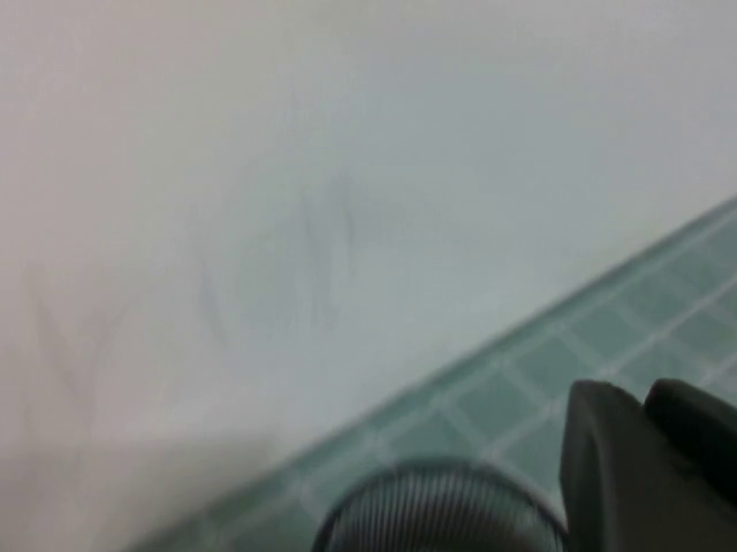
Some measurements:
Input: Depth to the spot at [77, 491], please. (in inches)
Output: 11.1 inches.
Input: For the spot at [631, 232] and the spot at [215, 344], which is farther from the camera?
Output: The spot at [631, 232].
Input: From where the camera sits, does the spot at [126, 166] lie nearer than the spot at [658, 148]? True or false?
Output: True.
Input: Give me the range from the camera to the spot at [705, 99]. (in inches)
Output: 16.4 inches.
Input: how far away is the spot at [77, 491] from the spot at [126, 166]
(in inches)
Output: 5.6 inches.
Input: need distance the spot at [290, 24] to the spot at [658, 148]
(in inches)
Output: 10.9 inches.
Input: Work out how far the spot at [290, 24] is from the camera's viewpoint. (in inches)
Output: 8.7 inches.
